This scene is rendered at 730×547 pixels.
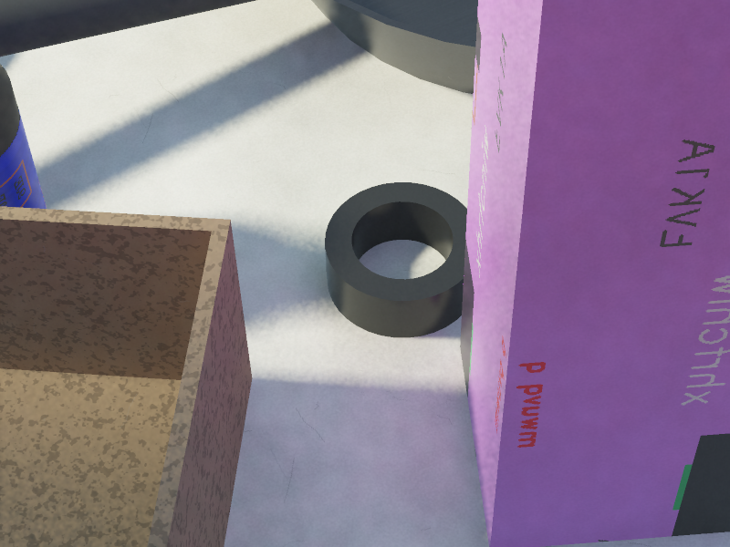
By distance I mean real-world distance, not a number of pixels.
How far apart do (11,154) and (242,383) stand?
9.4 centimetres

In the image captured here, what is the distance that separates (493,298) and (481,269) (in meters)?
0.023

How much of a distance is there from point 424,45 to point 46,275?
0.156 metres

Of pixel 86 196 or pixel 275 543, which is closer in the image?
pixel 275 543

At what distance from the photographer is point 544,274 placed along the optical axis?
0.324 m

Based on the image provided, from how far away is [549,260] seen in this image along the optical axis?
0.321 meters

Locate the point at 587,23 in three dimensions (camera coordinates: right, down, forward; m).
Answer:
(0.040, -0.045, 0.268)

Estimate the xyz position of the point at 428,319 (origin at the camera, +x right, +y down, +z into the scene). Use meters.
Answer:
(0.020, 0.014, 0.464)

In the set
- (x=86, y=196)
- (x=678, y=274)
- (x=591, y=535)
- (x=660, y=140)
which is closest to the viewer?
(x=660, y=140)

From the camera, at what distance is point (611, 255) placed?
321 mm

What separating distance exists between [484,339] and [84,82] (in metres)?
0.218

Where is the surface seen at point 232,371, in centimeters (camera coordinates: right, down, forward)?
(-3.7, 2.8, 42.0)

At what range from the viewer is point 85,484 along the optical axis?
43.4cm

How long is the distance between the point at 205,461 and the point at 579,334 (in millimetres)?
106

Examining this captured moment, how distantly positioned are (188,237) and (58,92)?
162mm

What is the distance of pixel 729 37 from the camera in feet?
0.898

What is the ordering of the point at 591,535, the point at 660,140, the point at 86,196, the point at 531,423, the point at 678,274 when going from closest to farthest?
the point at 660,140, the point at 678,274, the point at 531,423, the point at 591,535, the point at 86,196

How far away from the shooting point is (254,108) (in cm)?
53.4

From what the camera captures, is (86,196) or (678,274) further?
(86,196)

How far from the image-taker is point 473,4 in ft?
1.841

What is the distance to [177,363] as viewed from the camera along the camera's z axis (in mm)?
450

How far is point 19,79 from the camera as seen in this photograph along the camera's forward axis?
1.790 ft
